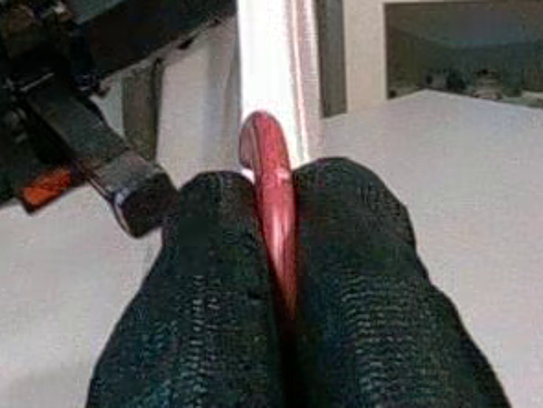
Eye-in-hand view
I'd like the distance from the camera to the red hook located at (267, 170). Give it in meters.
0.089 metres, roughly.

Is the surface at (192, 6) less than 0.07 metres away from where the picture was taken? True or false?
False.

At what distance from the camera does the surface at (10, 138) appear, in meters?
0.156 metres.

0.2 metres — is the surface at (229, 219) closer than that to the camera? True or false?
True.

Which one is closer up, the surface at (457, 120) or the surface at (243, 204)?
The surface at (243, 204) is the nearer one.

